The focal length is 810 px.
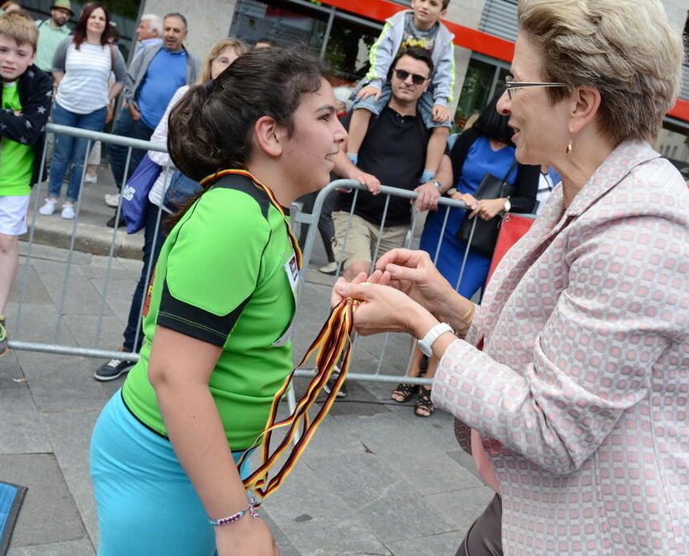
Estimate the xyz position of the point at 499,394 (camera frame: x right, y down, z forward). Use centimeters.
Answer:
(28, 21, 148)

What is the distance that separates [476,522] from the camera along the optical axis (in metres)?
2.03

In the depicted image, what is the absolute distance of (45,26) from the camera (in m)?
8.92

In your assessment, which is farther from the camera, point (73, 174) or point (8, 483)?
point (73, 174)

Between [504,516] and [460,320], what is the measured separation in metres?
0.64

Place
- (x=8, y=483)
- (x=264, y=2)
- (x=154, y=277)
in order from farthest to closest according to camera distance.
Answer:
(x=264, y=2), (x=8, y=483), (x=154, y=277)

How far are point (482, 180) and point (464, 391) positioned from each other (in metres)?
3.84

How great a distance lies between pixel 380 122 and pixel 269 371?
3.63 m

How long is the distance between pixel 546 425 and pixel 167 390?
70cm

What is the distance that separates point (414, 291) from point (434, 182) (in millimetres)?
3077

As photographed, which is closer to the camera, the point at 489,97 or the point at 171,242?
the point at 171,242

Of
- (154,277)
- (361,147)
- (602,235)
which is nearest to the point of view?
(602,235)

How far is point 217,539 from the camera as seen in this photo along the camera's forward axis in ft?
5.17

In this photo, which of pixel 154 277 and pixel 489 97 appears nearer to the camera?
pixel 154 277

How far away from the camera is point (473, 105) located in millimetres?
12804

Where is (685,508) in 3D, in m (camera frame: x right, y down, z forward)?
(0.63, 0.42, 1.49)

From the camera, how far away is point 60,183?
770 cm

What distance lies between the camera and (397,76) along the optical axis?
5.12m

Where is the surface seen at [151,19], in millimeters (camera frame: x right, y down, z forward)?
(-2135, -2858, 8929)

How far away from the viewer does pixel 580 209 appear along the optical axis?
59.9 inches

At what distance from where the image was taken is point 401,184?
5.20m

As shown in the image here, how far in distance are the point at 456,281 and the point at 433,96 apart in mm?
1259

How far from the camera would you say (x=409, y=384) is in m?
5.21
